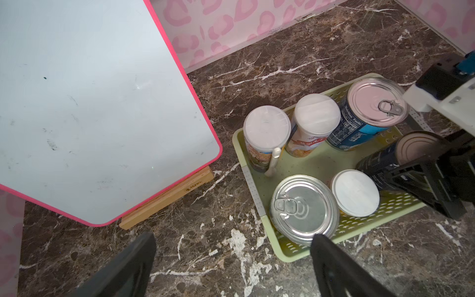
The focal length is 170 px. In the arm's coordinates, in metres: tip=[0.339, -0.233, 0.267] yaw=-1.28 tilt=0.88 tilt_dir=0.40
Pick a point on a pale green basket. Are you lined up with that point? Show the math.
Pale green basket: pixel (327, 160)
Where the gripper would land if lowered straight down: (249, 230)
Offset right in the picture ~ 0.169 m
Offset up in the picture ~ 0.125 m
Picture right, in the arm's axes = (cos(yaw), sin(yaw)) = (cos(-1.28), sin(-1.28)) = (0.287, -0.958)
Picture up, in the arm's axes = (-sin(yaw), cos(yaw)) = (0.958, 0.287)
Move = offset right * picture right + offset up * picture up = 0.169 * (0.287, -0.958) + 0.125 * (0.958, 0.287) = (0.168, -0.126) m
New position = tip + move = (0.339, -0.233) + (0.168, -0.126) = (0.507, -0.359) m
Distance to move = sqrt(0.168**2 + (-0.126)**2) = 0.210 m
Lined up (within 0.02 m)? 0.210 >= 0.02, so no
